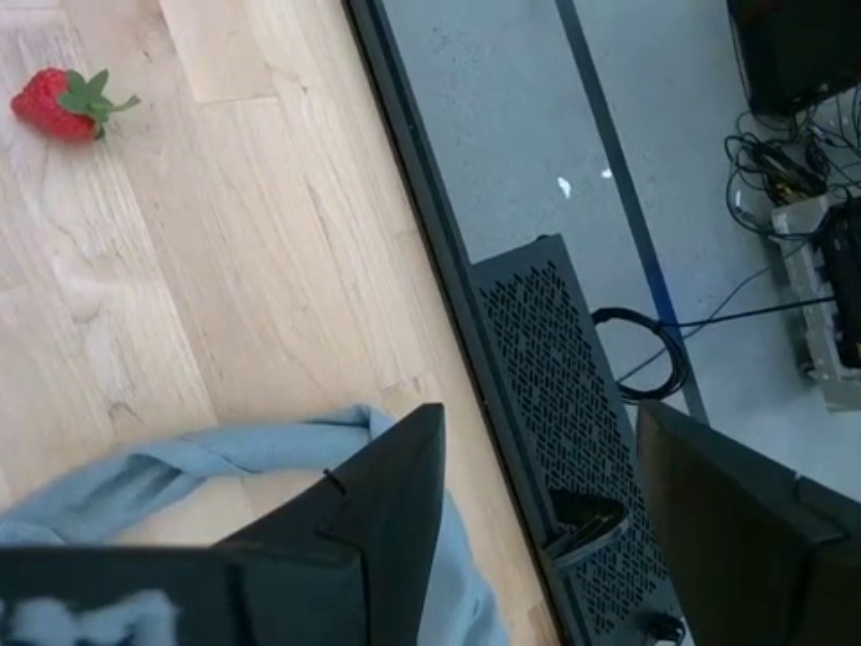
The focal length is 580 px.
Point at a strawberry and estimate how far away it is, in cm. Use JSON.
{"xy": [60, 104], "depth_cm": 27.6}
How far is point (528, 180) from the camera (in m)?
1.571
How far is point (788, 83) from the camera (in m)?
2.065
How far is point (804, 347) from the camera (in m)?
2.144
